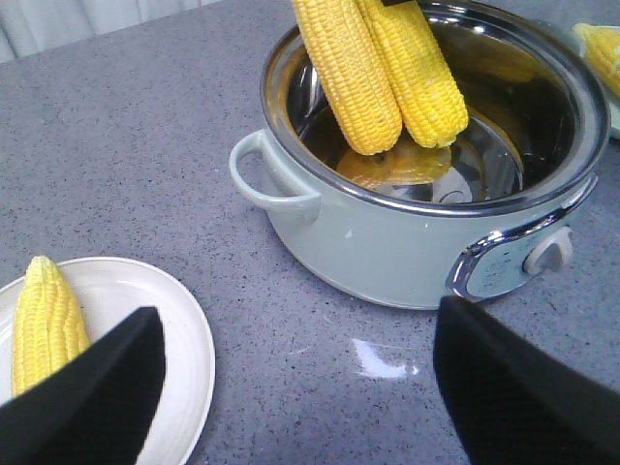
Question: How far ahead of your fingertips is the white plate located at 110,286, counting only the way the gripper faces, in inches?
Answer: 9.2

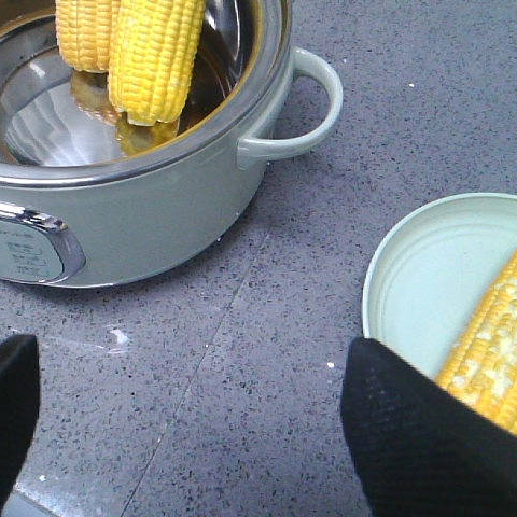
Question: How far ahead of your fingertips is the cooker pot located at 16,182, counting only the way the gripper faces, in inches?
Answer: 5.1

